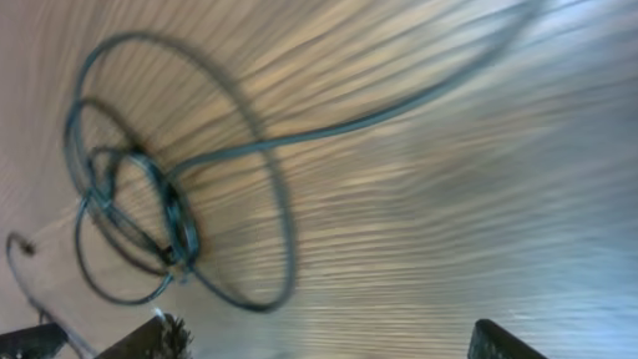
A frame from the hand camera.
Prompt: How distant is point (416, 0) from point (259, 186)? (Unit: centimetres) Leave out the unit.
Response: 12.6

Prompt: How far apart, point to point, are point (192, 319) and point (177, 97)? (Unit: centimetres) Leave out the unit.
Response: 19.0

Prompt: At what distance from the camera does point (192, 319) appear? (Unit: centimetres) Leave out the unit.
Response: 33.5

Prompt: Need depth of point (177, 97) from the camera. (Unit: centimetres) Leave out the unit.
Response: 24.1

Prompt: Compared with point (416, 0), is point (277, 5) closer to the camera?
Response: no

